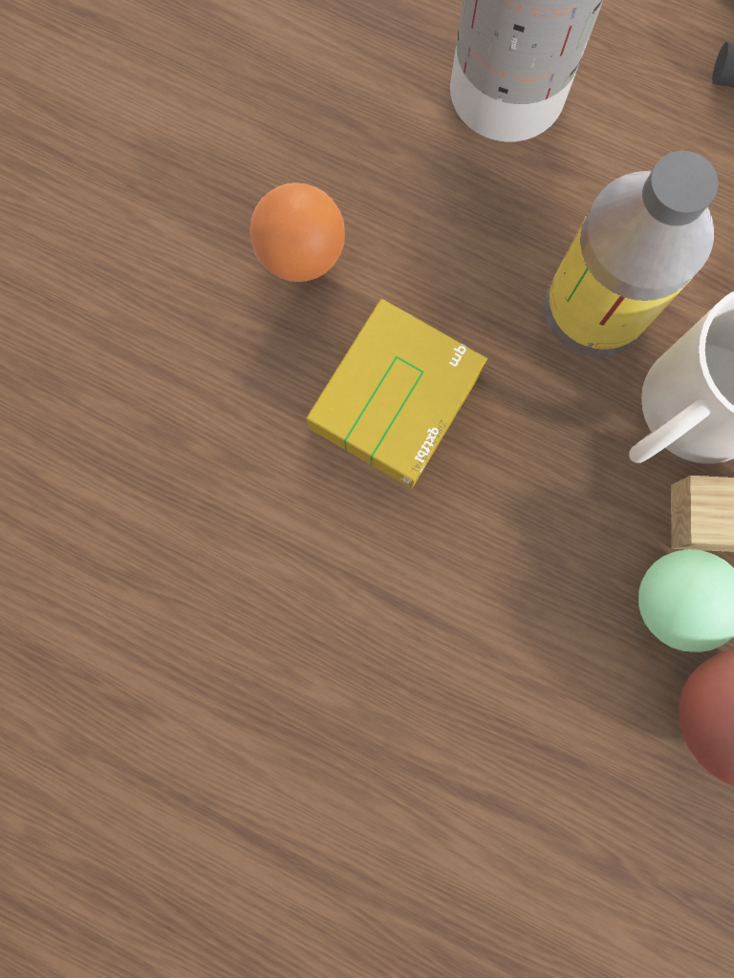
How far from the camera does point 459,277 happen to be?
0.54m

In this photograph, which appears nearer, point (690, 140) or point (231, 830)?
point (231, 830)

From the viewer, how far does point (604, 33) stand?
0.57 metres

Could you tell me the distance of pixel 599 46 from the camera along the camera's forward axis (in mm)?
564

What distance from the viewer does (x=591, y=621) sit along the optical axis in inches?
19.78

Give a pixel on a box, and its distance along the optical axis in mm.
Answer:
(396, 393), 497 mm

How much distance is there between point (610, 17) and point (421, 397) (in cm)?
29.9

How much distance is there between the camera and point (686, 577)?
1.492ft

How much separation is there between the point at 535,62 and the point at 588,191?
9.8cm

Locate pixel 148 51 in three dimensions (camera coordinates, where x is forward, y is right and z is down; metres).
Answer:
(0.563, -0.144, -0.289)

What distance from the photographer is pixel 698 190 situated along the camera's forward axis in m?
0.38

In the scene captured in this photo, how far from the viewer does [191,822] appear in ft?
1.59

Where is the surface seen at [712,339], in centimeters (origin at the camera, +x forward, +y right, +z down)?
(51.7, 20.9, -9.1)

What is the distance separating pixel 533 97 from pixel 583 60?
8.5 cm

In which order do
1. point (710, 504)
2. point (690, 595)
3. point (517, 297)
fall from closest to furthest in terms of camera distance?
point (690, 595)
point (710, 504)
point (517, 297)

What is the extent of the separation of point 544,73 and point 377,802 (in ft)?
1.40

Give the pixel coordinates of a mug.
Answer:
[694, 393]

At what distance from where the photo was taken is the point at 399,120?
1.821 feet

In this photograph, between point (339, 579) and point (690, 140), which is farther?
point (690, 140)
